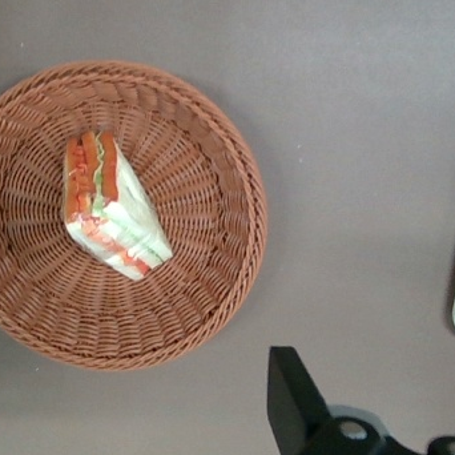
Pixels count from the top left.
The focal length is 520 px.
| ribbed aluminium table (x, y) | Not in the image |
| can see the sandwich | Yes |
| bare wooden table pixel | Not in frame |
